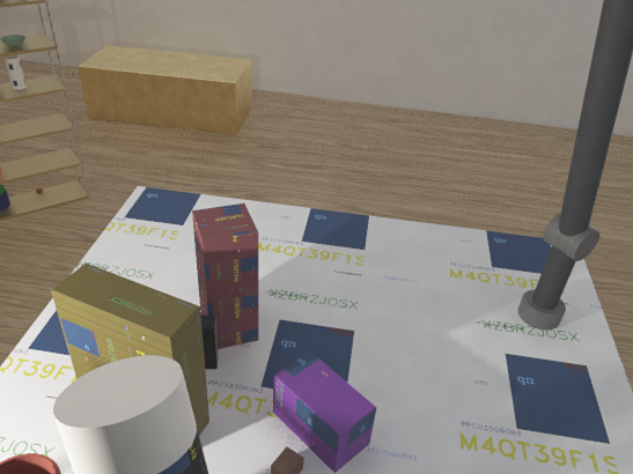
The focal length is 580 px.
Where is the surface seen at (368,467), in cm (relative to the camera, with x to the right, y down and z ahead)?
(6.6, 29.2, 72.9)

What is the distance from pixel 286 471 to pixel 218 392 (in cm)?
16.8

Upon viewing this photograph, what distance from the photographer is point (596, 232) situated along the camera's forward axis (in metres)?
0.853

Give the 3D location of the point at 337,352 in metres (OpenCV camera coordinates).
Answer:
(0.032, 0.176, 0.885)

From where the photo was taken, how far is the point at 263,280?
39.73 inches

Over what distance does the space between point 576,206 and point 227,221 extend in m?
0.483

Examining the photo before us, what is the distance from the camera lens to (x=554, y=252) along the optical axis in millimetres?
889

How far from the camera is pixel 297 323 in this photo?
93.0cm

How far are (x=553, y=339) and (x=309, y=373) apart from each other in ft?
1.420

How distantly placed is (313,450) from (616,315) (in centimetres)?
187.9

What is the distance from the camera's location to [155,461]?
32.1 cm

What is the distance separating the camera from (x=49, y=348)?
0.852 meters

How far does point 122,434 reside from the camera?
1.012ft

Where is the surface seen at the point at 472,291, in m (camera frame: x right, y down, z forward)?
(0.272, 0.096, 1.019)

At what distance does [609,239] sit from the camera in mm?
2639

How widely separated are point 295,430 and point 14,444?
1.178ft

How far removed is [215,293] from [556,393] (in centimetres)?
51.2

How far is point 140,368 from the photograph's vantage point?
1.185ft

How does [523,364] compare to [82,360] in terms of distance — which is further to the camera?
[523,364]
